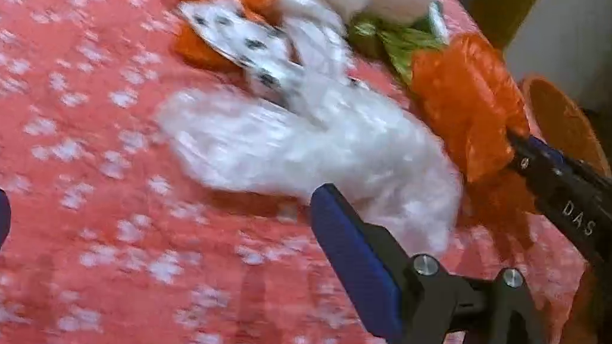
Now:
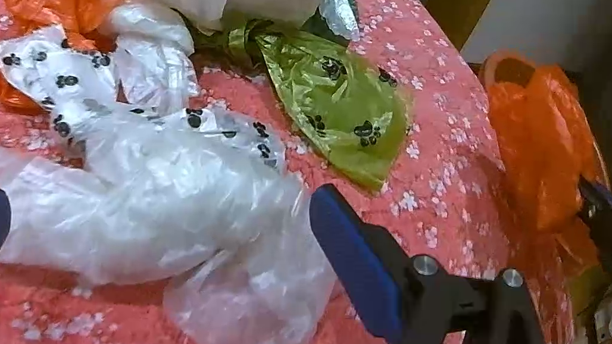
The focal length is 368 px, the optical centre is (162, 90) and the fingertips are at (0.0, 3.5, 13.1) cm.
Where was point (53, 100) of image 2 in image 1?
[249, 58]
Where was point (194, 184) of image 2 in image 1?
[388, 125]
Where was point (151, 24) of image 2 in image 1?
[318, 8]
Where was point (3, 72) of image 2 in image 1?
[197, 30]
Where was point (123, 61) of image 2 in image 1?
[295, 34]
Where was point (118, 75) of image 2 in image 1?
[293, 45]
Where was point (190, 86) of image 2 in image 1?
[348, 61]
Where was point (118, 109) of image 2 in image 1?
[308, 70]
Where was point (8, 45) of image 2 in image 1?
[194, 7]
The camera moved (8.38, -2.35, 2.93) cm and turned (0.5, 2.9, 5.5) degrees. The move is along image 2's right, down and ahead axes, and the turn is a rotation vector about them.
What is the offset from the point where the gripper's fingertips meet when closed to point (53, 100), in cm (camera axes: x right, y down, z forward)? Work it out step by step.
In image 1: (249, 58)
Lens distortion: small
Without the rotation = (249, 58) rotated by (-0.5, -2.9, -5.5) degrees = (226, 54)
Disparity in x = 226 − 53 = 173 px
Pixels from centre = 226 − 162 = 64 px
Depth = (focal length × move right − pixels from centre × move ahead) ÷ disparity = (368 × 8.38 − 64 × 2.93) ÷ 173 = (3083.84 − 187.52) ÷ 173 = 2896.32 ÷ 173 = 16.7 cm
Right of the camera ≈ -5.1 cm
Down from the camera ≈ 0.4 cm
Offset = (right, down, depth) − fingertips = (-5.1, 0.4, 16.7) − (0.0, 3.5, 13.1) = (-5.1, -3.1, 3.6) cm
Would closing now pinch that exact spot? no
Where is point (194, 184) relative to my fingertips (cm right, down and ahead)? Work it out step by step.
In image 1: (388, 125)
Lens distortion: too large to triangulate
Depth ≈ 12.0 cm
Right of the camera = (x − centre x) × depth ÷ focal length = (194 − 162) × 12.0 ÷ 368 = 1.0 cm
Down from the camera = (y − centre y) × depth ÷ focal length = (184 − 90) × 12.0 ÷ 368 = 3.1 cm
Offset = (right, down, depth) − fingertips = (1.0, 3.1, 12.0) − (0.0, 3.5, 13.1) = (1.0, -0.4, -1.1) cm
Would closing now pinch that exact spot? yes
